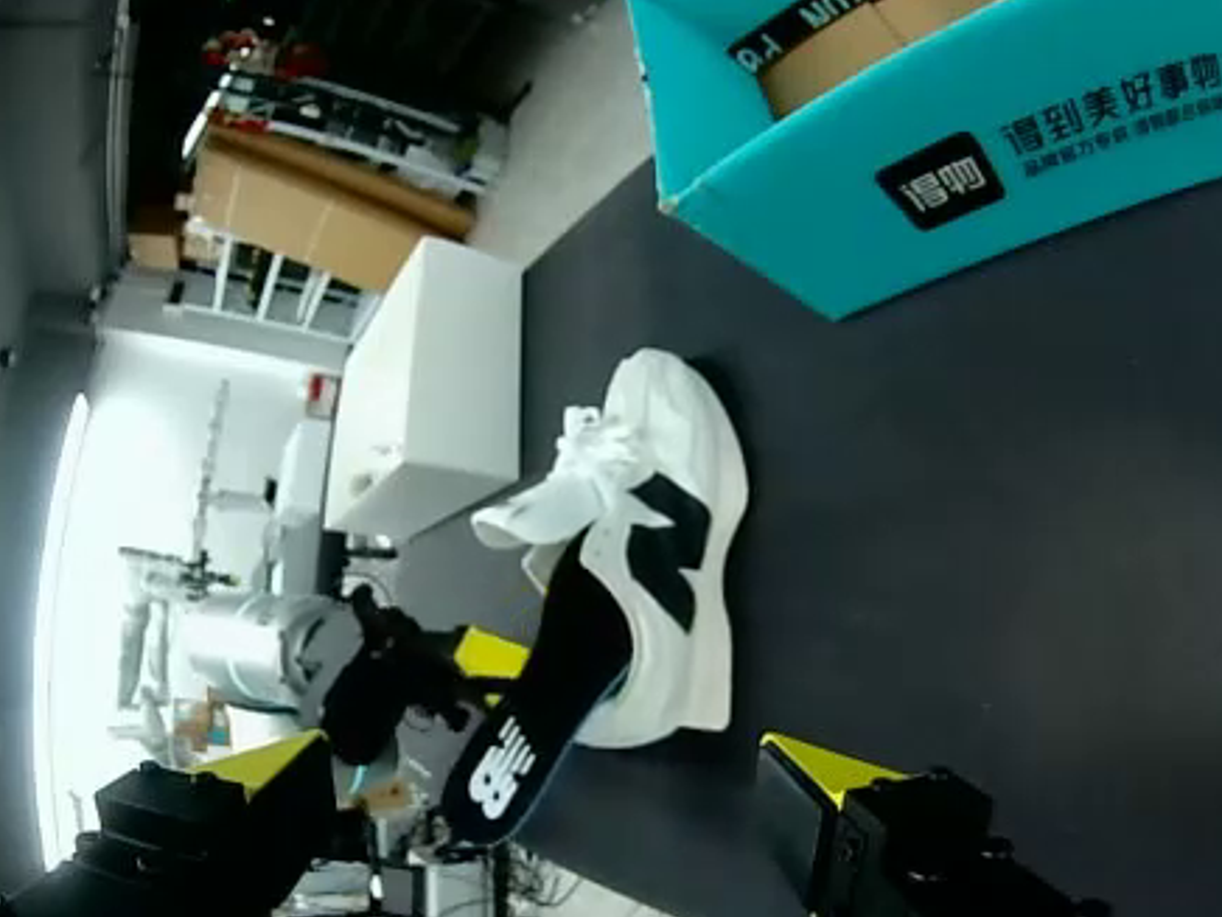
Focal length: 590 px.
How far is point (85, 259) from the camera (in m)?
3.383
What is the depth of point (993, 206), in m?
0.201
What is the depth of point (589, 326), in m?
0.590
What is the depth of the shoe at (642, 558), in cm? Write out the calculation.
Real span ≈ 25.4 cm
Edge pixels: (571, 410), (725, 728)
Span in the image = √((725 - 571)² + (728 - 410)²) = 353 px
Distance from the camera = focal length × real span / span in the image = 590 × 25.4 / 353 = 42.5 cm
